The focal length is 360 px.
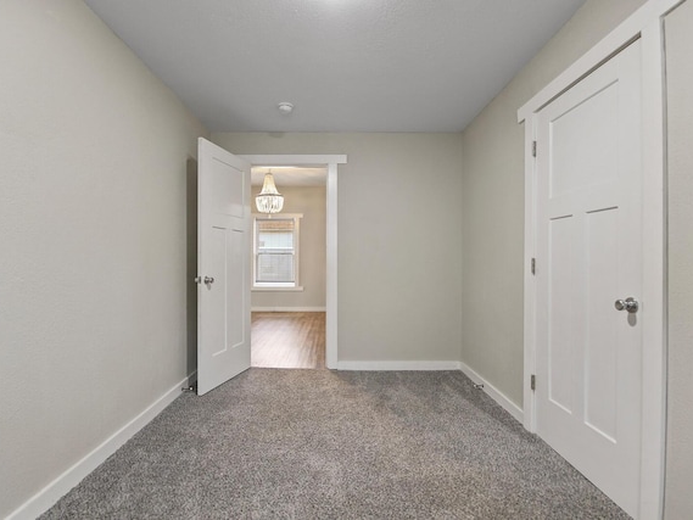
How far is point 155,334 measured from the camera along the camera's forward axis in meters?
2.35

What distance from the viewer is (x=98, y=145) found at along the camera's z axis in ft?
5.88

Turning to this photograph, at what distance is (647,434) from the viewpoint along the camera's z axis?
1373 millimetres

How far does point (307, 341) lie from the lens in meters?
4.54

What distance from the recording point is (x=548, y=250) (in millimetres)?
2037

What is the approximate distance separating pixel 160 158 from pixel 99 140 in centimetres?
63

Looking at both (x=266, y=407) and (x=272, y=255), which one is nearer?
(x=266, y=407)

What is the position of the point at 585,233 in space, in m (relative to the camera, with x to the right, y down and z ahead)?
(1.14, -0.13, 1.74)

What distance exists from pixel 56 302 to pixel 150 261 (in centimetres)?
78

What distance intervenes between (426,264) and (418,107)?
1405 mm

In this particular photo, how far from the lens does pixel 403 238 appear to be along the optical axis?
3446 millimetres

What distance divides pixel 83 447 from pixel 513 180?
2.88 meters

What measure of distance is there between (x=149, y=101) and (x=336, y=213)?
5.66 ft

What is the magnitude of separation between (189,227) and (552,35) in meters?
2.72

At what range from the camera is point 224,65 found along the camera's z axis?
2205 millimetres

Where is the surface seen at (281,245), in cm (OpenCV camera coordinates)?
(-133, -30, 725)

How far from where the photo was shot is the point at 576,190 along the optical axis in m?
1.79

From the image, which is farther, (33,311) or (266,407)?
(266,407)

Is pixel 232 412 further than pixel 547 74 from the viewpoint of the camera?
Yes

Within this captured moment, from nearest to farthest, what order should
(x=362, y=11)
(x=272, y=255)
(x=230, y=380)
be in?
(x=362, y=11) < (x=230, y=380) < (x=272, y=255)

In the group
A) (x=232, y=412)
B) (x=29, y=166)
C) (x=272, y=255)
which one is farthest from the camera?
(x=272, y=255)

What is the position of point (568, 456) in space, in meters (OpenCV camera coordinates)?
(1.13, 1.00, 1.85)

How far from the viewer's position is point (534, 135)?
2.16 meters
